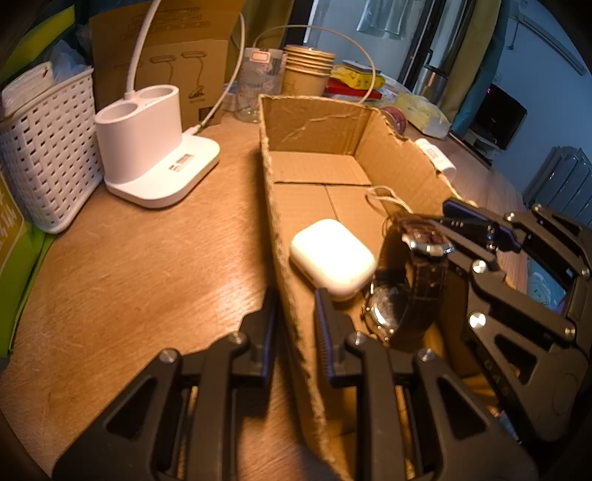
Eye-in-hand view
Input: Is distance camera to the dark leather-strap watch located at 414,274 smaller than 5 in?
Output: Yes
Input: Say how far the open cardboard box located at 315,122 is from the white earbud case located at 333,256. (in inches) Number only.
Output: 6.0
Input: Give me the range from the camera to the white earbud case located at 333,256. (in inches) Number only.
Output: 5.2
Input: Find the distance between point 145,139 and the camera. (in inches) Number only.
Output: 5.8
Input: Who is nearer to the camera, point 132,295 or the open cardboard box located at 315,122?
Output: point 132,295
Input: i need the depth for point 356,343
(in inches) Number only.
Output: 2.9
